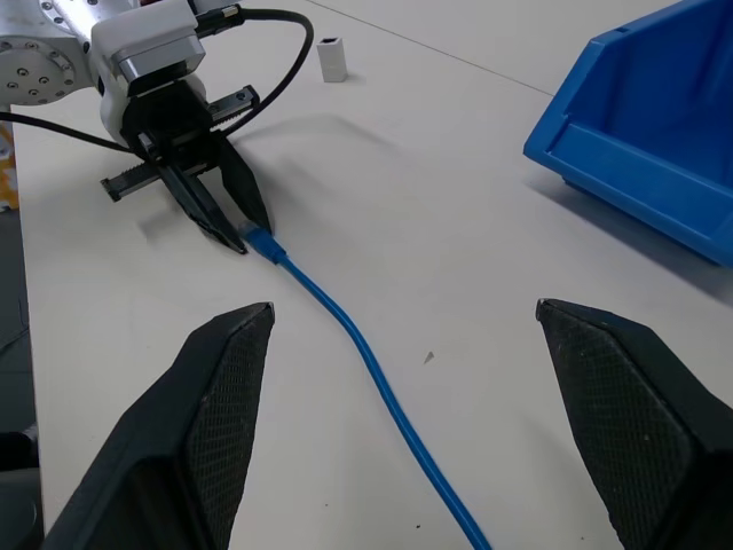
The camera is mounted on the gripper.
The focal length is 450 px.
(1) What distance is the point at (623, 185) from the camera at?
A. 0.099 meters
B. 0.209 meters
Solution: B
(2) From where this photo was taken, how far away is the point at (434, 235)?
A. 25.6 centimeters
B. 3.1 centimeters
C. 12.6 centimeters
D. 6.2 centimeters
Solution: A
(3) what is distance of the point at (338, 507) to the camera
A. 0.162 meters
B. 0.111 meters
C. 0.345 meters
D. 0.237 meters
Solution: A
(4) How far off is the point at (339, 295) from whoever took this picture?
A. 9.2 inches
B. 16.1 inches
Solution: A
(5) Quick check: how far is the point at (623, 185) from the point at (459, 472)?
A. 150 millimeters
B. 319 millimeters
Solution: A
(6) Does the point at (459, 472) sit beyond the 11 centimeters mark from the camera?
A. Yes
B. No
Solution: A
